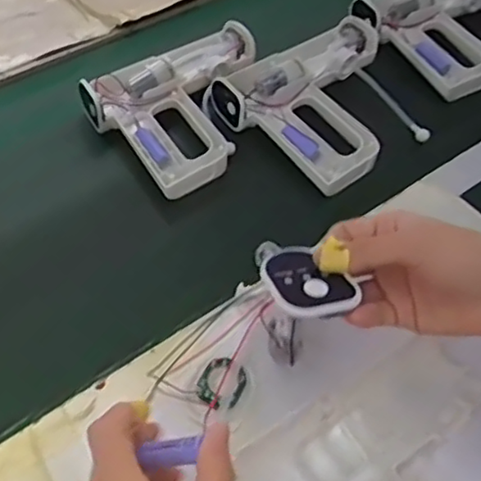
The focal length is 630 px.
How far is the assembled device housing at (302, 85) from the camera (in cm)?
68.0
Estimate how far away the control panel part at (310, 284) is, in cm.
36.8
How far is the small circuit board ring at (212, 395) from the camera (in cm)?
46.3
